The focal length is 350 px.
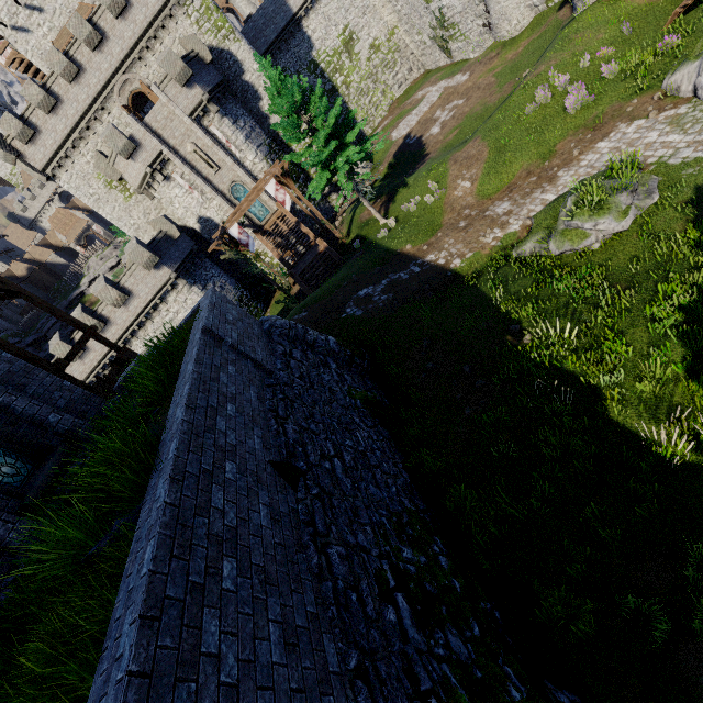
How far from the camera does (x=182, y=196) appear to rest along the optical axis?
30.2 meters

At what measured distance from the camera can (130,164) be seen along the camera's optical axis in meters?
28.3

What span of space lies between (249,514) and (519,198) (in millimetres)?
17196

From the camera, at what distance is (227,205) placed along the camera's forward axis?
101ft

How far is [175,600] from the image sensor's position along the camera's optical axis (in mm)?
3041

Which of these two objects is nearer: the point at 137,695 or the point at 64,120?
the point at 137,695

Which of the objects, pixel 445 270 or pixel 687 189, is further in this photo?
pixel 445 270

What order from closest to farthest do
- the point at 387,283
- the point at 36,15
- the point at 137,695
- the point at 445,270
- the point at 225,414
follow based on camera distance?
the point at 137,695, the point at 225,414, the point at 445,270, the point at 387,283, the point at 36,15

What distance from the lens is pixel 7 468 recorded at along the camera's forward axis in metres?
7.33

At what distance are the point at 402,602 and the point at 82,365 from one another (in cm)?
3356

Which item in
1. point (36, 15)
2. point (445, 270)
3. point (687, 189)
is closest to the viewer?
point (687, 189)

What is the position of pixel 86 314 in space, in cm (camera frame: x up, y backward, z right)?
(286, -2728, -2059)

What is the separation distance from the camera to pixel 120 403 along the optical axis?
361 inches

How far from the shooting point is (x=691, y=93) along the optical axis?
12.5m

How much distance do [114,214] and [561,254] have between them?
36191 mm

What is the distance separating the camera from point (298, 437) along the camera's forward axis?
6992 millimetres

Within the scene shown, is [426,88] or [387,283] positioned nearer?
[387,283]

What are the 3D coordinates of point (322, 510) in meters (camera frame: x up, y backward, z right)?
(-2.52, -5.59, -0.46)

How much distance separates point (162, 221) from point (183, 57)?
12.2 metres

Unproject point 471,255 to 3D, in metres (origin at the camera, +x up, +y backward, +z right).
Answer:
(4.31, -15.77, 5.40)

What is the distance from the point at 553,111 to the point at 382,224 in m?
10.6

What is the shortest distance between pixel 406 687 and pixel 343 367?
30.5 ft

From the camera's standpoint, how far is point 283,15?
35500 millimetres
